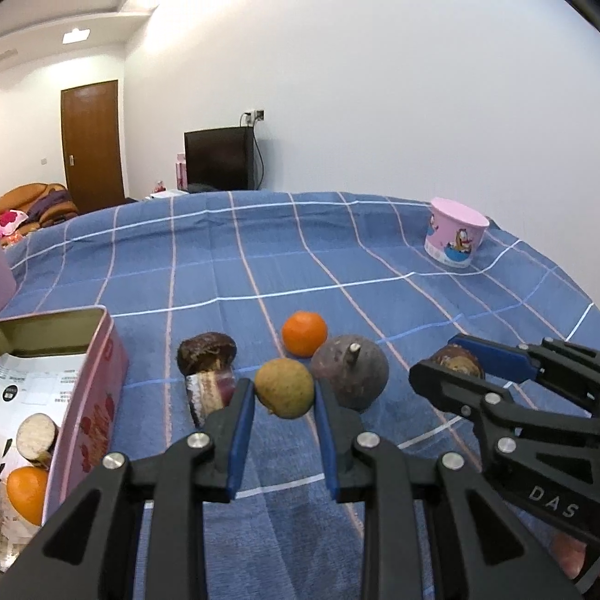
Q1. In the camera image, is the pink cartoon mug up or down from the round tan-green fruit at pixel x=285, y=384?
A1. up

Q2. Left or right: which way does the pink cartoon mug travel to reach the round tan-green fruit at pixel x=285, y=384 in this shot?
A2. left

Q3. How does the round tan-green fruit at pixel x=285, y=384 compare with the pink cartoon mug in distance from the camera? Answer closer or farther.
A3. closer

Q4. At a 1 centimetre opening, is the round tan-green fruit at pixel x=285, y=384 narrow enough for the gripper fingers? Yes or no?
A4. no

